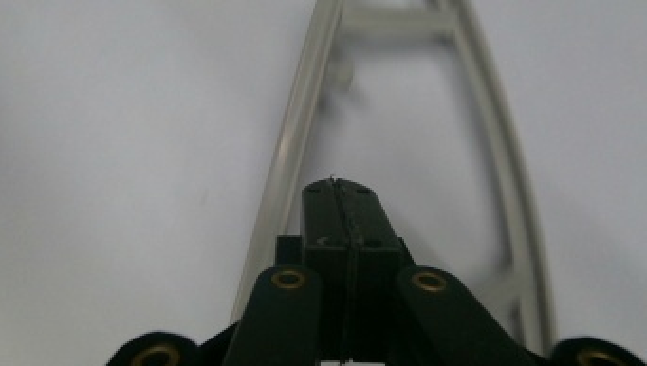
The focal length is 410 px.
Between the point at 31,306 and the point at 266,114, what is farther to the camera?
the point at 266,114

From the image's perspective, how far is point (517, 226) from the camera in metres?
0.16

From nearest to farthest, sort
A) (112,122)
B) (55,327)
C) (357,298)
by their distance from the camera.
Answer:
(357,298), (55,327), (112,122)

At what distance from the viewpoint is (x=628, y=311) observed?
154 millimetres

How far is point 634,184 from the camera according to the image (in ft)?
0.56

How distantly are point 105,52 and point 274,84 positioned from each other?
70 millimetres

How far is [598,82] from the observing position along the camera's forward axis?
0.19 meters

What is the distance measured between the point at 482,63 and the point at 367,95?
56mm

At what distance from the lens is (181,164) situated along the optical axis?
5.89 inches

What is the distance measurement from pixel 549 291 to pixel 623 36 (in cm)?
12.9

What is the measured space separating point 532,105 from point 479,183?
0.151 ft

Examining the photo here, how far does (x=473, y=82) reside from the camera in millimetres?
180

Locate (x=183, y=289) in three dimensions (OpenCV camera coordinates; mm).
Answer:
(-47, 36, 135)

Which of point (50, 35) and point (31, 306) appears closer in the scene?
point (31, 306)

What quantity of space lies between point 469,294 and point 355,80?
0.12 metres

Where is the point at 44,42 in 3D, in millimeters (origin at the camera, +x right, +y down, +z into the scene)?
(-113, -57, 158)

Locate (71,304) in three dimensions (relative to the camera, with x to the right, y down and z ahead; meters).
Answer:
(-0.082, 0.040, 0.128)

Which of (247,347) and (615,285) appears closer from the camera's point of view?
(247,347)

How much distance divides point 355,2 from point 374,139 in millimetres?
68

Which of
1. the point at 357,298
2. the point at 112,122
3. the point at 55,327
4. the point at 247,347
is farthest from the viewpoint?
the point at 112,122

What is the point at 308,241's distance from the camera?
7.9cm

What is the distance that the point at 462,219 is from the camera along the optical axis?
0.16 meters

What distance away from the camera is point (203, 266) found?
138 mm
